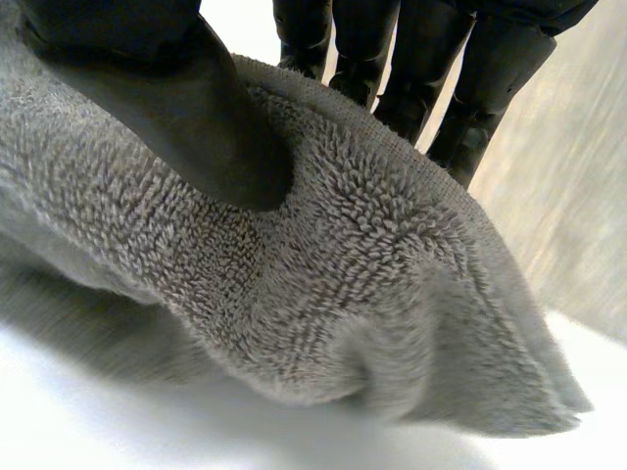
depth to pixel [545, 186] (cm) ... 55.7
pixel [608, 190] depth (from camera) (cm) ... 50.5
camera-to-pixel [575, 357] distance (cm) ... 42.1
